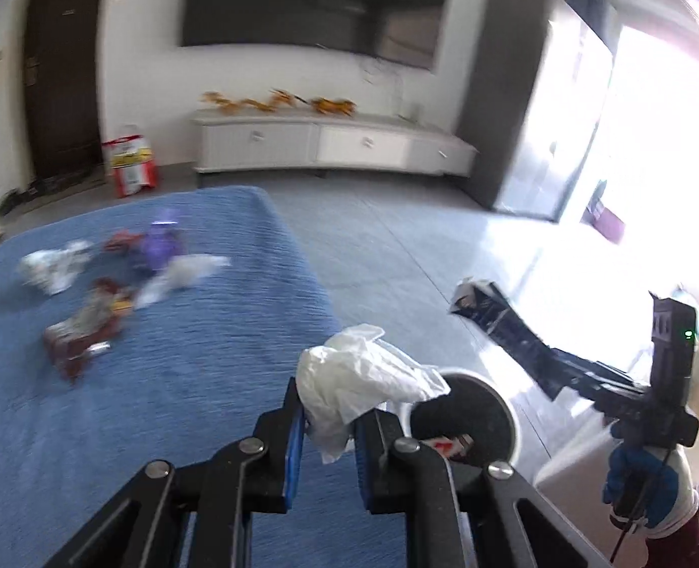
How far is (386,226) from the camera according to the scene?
147.3cm

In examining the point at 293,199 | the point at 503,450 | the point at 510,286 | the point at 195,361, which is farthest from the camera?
the point at 293,199

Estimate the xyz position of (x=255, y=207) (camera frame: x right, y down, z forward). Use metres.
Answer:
(-0.145, -0.122, 0.460)

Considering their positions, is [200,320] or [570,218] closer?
[200,320]

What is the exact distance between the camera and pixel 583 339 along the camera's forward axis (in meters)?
1.141

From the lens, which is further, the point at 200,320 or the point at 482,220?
the point at 482,220

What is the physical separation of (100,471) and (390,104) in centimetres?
217.9

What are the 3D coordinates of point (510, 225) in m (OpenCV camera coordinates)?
(1.105, -0.415, 1.899)

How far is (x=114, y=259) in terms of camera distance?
1.057ft

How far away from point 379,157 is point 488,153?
804 mm

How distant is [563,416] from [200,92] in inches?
86.50

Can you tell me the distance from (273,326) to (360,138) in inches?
62.22

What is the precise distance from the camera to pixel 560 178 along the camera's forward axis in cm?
194.9

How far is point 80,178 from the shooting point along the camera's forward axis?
1439 millimetres

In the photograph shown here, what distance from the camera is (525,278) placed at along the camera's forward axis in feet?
4.621

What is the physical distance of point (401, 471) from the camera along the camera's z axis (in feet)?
0.229

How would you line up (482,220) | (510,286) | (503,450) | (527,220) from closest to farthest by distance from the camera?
(503,450)
(510,286)
(482,220)
(527,220)

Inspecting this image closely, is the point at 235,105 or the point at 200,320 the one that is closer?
the point at 200,320

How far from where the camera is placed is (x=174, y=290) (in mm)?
306

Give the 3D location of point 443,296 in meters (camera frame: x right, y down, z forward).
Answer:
(0.357, 0.044, 1.143)

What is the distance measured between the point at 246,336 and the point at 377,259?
993 millimetres

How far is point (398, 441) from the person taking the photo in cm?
7.8

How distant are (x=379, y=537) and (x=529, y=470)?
0.758 m
